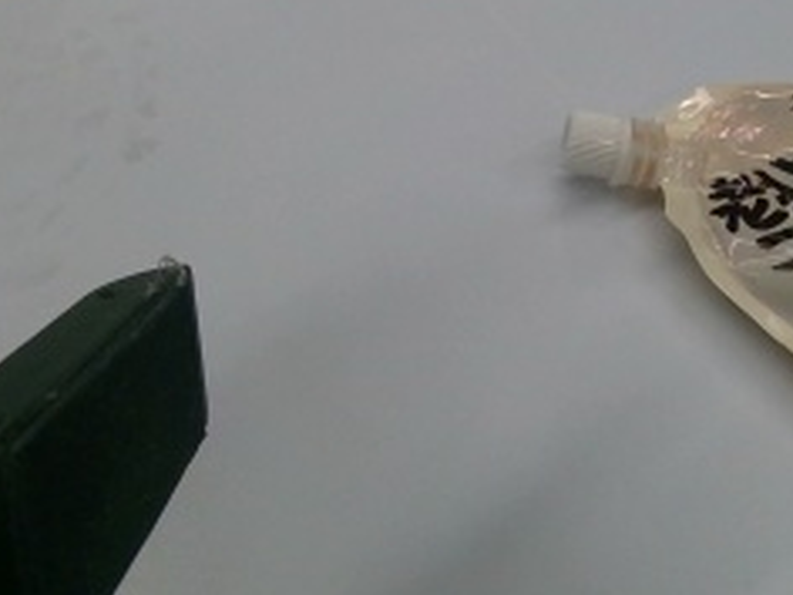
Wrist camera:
I'm curious how wide the white cap at pixel (596, 132) is. A rough figure will do.
0.02 m
What is the depth value of the white cap at pixel (596, 132)? A rough figure will do.
0.20 m
